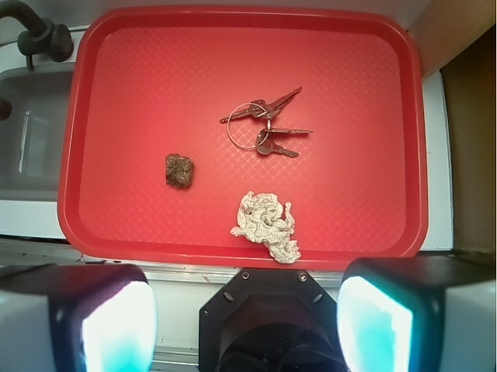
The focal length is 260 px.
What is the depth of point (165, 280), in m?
0.288
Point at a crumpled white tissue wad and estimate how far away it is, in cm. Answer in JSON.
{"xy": [267, 225], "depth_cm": 26.0}
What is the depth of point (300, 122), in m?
0.299
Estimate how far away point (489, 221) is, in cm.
24.4
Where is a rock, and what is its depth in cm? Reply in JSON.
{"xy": [179, 171], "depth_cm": 28.6}
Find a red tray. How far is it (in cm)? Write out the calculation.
Location: (116, 232)
Edge pixels: (66, 129), (423, 144)
Apparent size = sqrt((423 - 66)^2 + (144 - 129)^2) = 357 px
True size: about 41.8 cm
Distance = focal length * true size / apparent size = 260 * 41.8 / 357 = 30.4 cm
